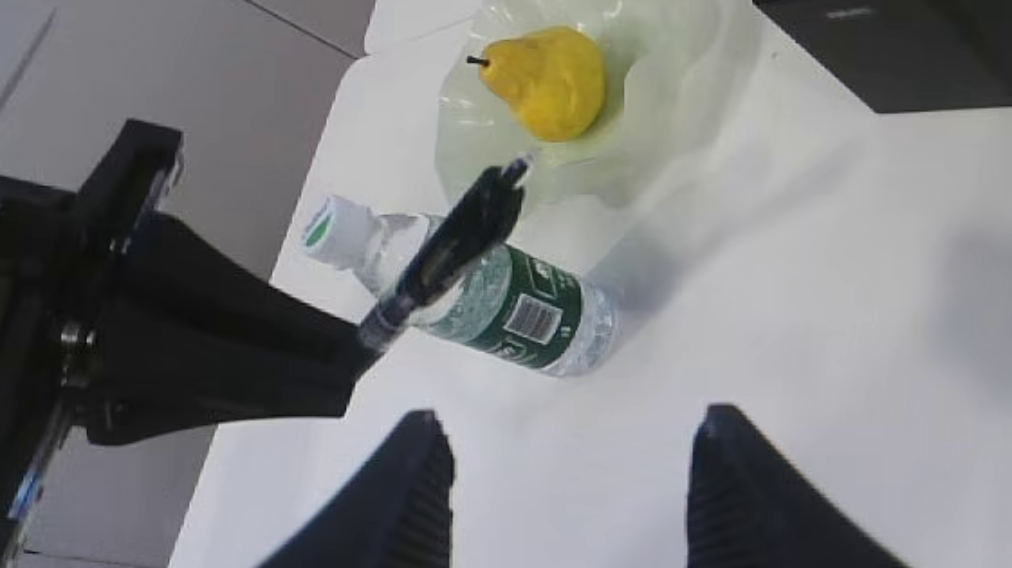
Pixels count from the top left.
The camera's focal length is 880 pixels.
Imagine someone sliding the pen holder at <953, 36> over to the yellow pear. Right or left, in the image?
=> left
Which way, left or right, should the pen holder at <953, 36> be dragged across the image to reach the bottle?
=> left
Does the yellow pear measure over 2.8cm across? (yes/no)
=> yes
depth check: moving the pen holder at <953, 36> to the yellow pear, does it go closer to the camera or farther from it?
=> farther
